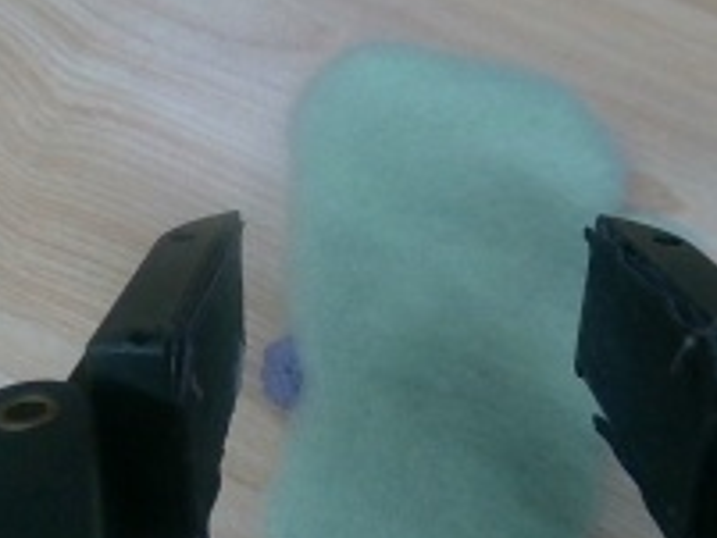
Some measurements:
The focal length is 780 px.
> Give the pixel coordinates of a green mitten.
x=440, y=350
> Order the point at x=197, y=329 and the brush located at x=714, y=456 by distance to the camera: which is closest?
brush not visible
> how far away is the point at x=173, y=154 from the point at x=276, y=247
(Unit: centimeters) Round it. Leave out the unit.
3
